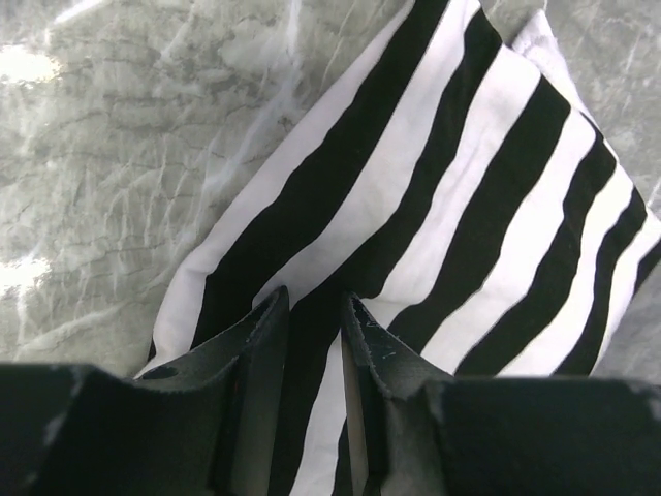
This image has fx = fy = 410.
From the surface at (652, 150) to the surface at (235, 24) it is 23.5 cm.
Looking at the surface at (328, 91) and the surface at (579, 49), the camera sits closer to the surface at (328, 91).
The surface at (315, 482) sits 17.4 cm from the camera.
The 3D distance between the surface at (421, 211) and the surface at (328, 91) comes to 5.8 cm.
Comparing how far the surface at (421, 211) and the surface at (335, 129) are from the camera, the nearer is the surface at (335, 129).
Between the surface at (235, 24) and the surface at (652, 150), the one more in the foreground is the surface at (235, 24).
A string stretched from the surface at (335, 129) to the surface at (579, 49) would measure 12.7 cm.
